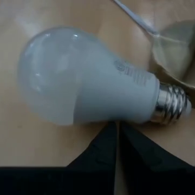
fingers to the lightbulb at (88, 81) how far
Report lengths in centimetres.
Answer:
That's about 3.9 cm.
